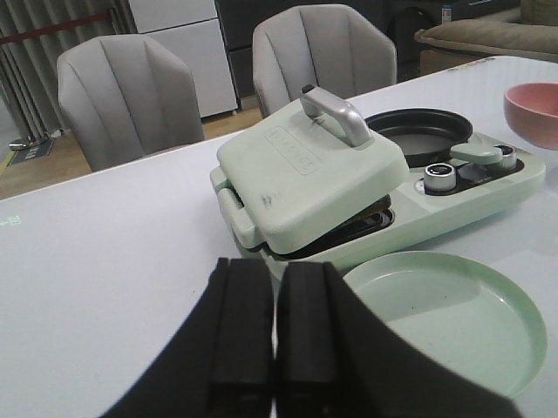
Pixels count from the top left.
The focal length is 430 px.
Give the range difference of the point at (103, 143) relative to the point at (126, 220). Report lengths in centimeters. Digits only.
=> 89.2
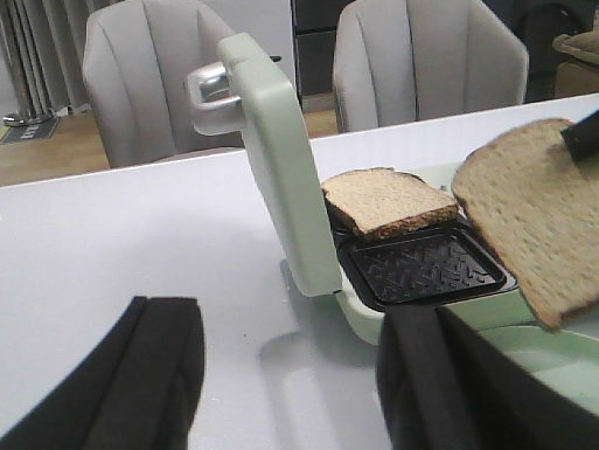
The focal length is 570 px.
Give the range difference of the point at (587, 87) relative to the point at (486, 184). Report lengths in centimeters. Digits only.
=> 136.2
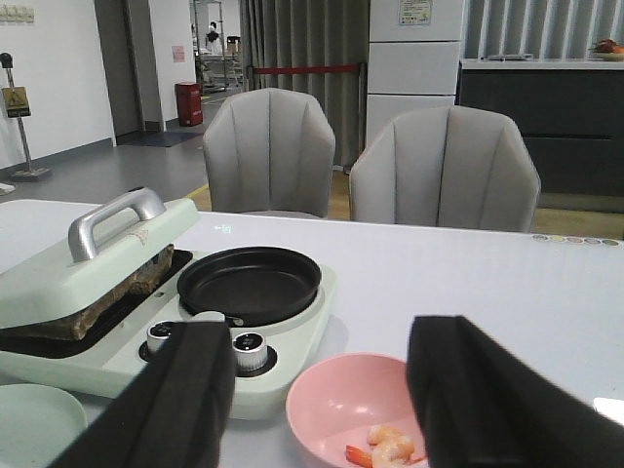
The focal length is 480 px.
Give the range difference of the point at (211, 173) relative to the point at (97, 340). Report lengths in centimeters. Digits only.
=> 128.0
